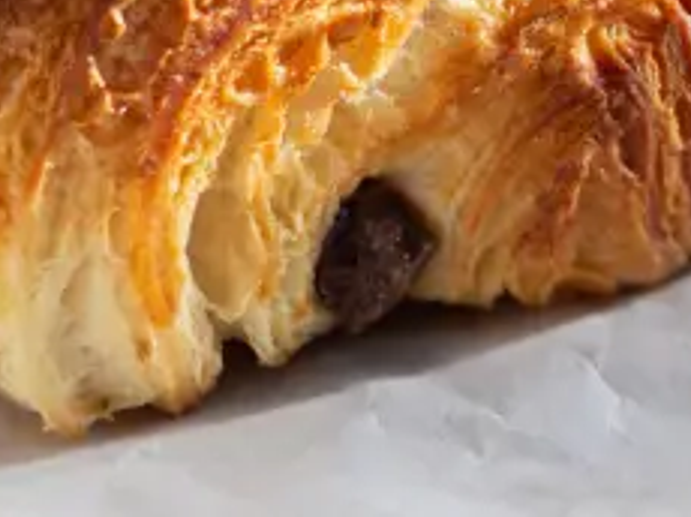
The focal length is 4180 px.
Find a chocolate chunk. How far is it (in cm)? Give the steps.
Pixel: (371, 256)
Endpoints: (343, 329), (395, 190)
Span in the image = sqrt((395 - 343)**2 + (329 - 190)**2) = 148 px
True span ~ 1.0 cm
Distance = focal length * true span / span in the image = 4180 * 1.0 / 148 = 28.2 cm
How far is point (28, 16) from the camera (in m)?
0.275
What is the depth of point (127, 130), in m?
0.274
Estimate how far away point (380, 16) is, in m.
0.279
